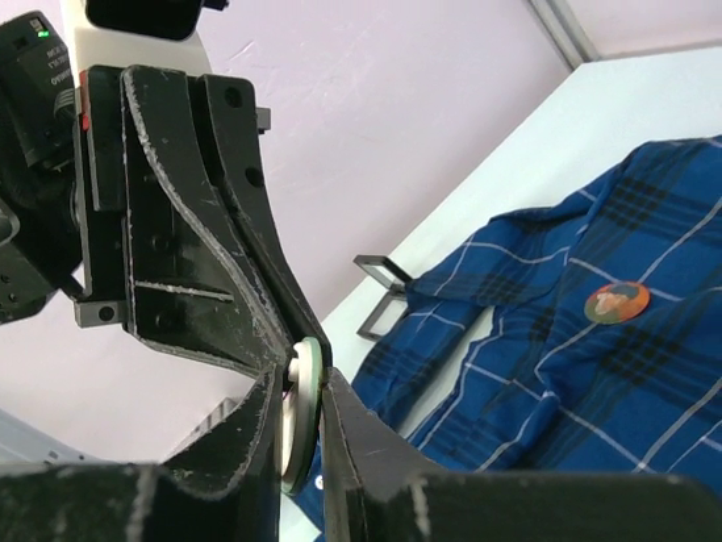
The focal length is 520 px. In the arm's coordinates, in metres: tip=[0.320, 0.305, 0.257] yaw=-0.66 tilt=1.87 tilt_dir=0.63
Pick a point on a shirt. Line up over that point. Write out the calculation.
Shirt: pixel (562, 391)
Where the gripper would land: (302, 376)
Offset right in the picture ≈ 0.046 m
Offset up in the picture ≈ 0.167 m, after correcting for the viewing angle (in raw pixels, the point is below the landing spot)
Picture right, in the arm's axes = (cos(yaw), sin(yaw)) = (cos(-0.66), sin(-0.66)) = (0.790, -0.613)
Picture up, in the arm's axes = (-sin(yaw), cos(yaw)) = (0.613, 0.790)
Move = offset right × picture right + offset up × picture up = 0.046 × (0.790, -0.613) + 0.167 × (0.613, 0.790) = (0.139, 0.104) m
New position = tip + move = (0.320, 0.305) + (0.139, 0.104) = (0.459, 0.409) m
Distance to move = √(0.139² + 0.104²) = 0.174 m
Lined up before moving (within 0.02 m)? 0.174 ≥ 0.02, so no
